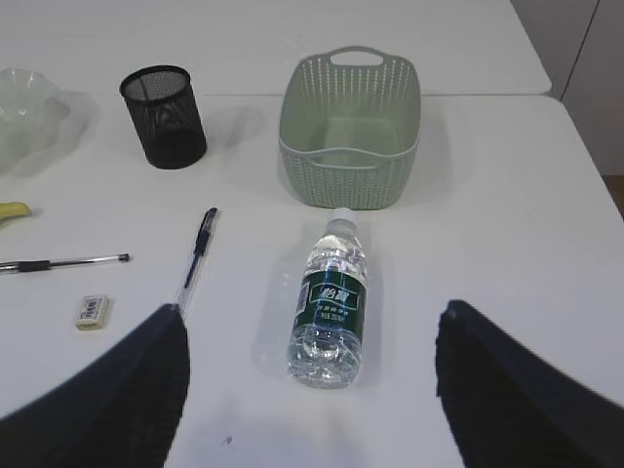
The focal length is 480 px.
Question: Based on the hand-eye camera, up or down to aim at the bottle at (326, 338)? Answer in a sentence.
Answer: Shift down.

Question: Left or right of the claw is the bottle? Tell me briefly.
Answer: My answer: right.

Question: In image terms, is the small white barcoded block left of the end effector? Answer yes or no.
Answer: yes

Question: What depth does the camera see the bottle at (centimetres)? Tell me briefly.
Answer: Somewhere near 37.9 centimeters.

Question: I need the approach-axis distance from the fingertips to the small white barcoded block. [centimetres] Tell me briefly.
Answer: 29.1 centimeters.

